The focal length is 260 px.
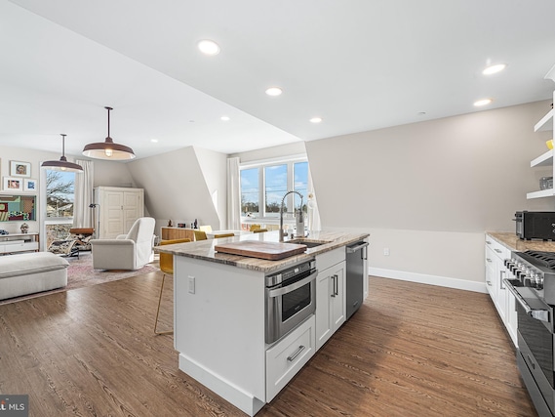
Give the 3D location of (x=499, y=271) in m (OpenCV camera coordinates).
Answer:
(2.24, 0.64, 2.71)

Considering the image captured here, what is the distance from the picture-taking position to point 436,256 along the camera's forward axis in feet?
13.4

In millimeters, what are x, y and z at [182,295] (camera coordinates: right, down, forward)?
(-709, 647, 1960)

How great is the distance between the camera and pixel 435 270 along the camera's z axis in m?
4.10

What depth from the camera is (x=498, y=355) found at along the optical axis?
7.30ft

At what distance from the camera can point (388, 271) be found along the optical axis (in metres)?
4.51

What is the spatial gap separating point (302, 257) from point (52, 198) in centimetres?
789

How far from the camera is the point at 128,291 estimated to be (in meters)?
3.83

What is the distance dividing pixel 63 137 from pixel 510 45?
678cm

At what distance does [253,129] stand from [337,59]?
8.99 ft

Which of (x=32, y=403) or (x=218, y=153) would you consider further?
(x=218, y=153)

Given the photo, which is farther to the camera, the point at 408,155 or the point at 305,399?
the point at 408,155

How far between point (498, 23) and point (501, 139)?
6.47 feet

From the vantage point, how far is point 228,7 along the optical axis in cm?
158

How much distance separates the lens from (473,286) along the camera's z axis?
12.5ft

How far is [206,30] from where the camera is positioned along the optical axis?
1.78 meters

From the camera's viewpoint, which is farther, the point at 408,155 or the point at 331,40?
the point at 408,155

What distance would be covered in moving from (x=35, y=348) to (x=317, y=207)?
4.23 metres

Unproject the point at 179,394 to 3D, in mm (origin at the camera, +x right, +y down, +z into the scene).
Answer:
(-655, 1237, 1755)

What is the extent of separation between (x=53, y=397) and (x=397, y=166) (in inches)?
173

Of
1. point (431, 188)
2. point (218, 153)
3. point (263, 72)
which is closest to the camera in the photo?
point (263, 72)

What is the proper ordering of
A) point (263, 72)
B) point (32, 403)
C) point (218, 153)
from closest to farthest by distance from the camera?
point (32, 403), point (263, 72), point (218, 153)

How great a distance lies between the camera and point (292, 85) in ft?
8.51
